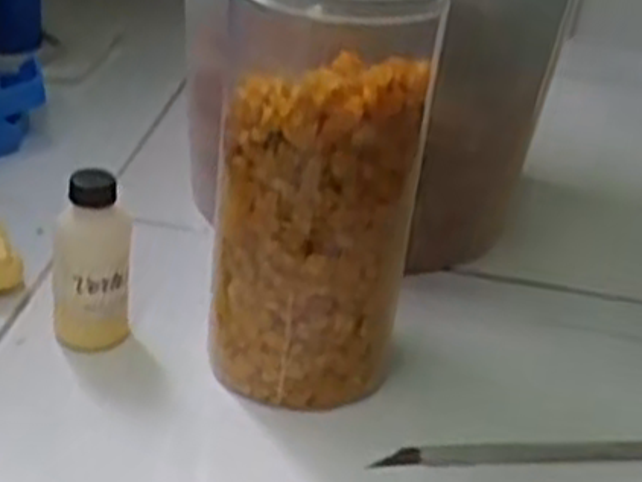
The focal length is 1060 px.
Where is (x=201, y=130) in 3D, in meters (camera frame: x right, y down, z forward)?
(-0.070, -0.065, 0.623)

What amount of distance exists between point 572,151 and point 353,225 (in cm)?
75.2

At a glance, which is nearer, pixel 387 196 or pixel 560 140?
pixel 387 196

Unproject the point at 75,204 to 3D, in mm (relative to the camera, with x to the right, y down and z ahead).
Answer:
(-111, -17, 480)

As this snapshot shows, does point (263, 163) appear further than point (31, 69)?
No

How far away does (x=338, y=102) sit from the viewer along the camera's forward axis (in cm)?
42.0

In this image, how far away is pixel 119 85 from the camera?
862mm

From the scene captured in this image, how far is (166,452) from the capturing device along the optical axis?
1.666 feet

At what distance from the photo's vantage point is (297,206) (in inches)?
17.18

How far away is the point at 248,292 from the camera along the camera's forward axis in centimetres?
46.6

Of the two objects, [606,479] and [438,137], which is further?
[438,137]

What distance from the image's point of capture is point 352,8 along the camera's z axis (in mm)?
400

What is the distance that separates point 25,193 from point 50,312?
0.579ft

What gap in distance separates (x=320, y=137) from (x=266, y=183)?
0.03 m

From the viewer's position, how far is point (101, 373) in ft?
1.67

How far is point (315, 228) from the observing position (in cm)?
44.3

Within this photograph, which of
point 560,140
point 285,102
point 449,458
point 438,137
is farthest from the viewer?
point 560,140

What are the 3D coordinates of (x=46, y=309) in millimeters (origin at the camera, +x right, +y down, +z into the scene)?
(-131, 33, 504)

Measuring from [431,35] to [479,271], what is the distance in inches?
8.56

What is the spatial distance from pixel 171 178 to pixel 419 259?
0.23 metres

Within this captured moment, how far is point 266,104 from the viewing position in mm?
430

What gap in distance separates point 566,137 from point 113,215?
2.337 ft

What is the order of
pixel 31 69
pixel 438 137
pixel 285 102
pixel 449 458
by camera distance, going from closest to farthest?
pixel 285 102
pixel 449 458
pixel 438 137
pixel 31 69
